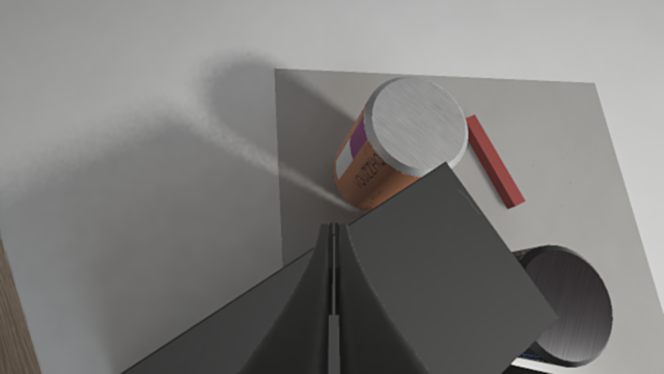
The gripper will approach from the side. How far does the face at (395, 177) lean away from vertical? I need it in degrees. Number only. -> 0
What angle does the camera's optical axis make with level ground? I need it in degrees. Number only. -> 70
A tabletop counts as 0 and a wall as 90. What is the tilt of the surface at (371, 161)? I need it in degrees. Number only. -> 90
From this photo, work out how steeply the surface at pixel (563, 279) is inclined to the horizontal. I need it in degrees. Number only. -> 0
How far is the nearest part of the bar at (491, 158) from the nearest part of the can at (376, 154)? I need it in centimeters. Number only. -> 7
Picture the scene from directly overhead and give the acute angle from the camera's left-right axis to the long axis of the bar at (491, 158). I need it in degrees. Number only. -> 64
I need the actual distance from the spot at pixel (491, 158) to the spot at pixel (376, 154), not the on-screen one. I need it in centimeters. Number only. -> 18
